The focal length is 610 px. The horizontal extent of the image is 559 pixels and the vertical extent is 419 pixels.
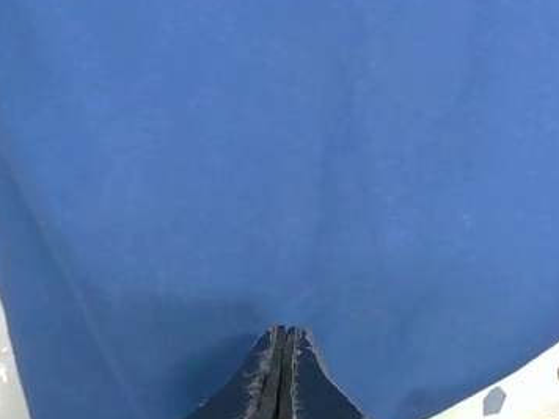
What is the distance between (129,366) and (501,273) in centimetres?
12.0

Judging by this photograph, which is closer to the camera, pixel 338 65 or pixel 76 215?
pixel 76 215

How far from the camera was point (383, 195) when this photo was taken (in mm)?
188

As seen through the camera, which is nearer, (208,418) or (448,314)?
(208,418)

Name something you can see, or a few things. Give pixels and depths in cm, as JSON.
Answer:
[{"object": "drape", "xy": [281, 93], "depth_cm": 18.2}]

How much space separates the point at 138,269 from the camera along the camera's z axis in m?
0.156

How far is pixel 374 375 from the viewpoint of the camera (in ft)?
0.585

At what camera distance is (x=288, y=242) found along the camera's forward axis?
0.173 m

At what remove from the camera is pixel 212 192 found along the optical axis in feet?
0.552

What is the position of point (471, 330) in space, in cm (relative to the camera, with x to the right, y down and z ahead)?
(6.3, 3.9, 19.4)

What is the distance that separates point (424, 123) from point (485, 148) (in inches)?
0.93

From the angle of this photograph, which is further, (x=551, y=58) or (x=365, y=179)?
(x=551, y=58)

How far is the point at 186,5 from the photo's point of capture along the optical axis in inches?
6.89

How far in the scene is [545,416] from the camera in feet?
0.926

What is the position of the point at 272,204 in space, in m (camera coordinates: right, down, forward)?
(-0.002, -0.001, 0.174)

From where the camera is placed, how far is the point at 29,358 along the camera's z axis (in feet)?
0.634

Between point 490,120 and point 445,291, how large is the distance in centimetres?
6.0

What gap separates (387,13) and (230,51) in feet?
0.175
